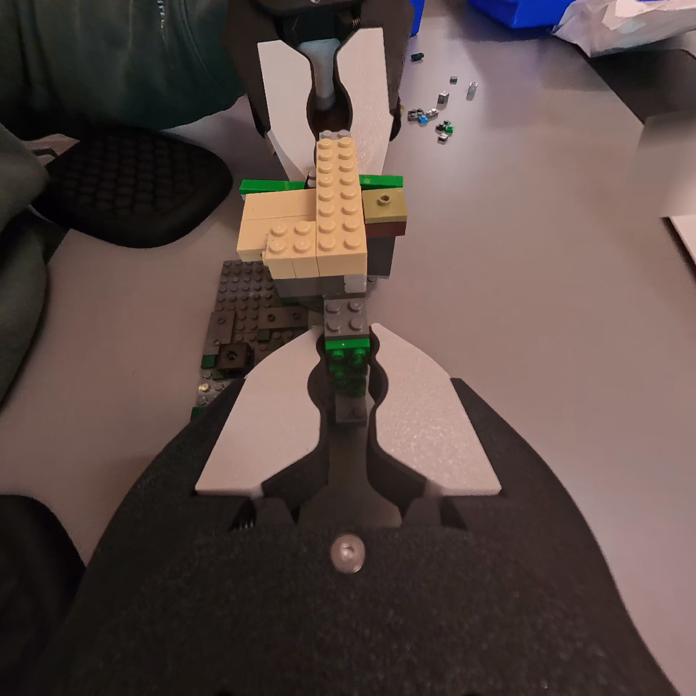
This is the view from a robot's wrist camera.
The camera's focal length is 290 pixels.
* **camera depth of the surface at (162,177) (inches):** 10
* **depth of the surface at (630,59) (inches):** 15
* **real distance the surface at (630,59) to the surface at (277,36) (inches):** 20
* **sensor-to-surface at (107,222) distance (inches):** 9
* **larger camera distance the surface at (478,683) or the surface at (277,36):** surface at (277,36)
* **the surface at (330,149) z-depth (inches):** 5
